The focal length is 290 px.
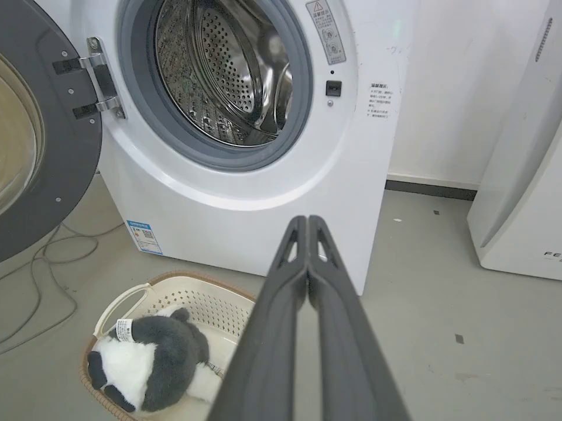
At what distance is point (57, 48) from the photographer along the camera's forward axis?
45.2 centimetres

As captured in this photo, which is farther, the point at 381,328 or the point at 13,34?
the point at 381,328

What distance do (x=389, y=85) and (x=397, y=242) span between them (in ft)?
1.857

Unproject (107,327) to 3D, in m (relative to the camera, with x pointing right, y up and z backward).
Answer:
(-0.296, -0.200, -0.505)

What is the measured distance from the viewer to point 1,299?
2.504ft

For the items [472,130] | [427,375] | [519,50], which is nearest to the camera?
[427,375]

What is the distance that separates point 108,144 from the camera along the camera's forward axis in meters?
0.606

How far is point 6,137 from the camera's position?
0.440 metres

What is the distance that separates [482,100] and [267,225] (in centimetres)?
70.6

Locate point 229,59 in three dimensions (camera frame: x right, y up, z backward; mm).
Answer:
(-137, 404, -771)

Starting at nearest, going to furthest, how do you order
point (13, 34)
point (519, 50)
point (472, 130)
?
point (13, 34), point (519, 50), point (472, 130)

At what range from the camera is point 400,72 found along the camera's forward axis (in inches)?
14.08

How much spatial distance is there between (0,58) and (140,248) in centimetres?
51.9

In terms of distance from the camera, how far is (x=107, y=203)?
3.541 feet

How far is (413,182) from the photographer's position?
0.978m

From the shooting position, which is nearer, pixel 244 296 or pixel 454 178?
pixel 244 296

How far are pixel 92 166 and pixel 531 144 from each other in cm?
85.6

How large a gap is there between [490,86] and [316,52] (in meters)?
0.636

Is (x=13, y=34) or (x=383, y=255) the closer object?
(x=13, y=34)

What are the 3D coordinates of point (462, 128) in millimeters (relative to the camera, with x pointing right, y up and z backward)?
(547, 250, -823)

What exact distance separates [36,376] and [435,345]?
0.826 m

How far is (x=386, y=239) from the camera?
841mm

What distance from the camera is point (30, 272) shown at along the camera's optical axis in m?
0.833
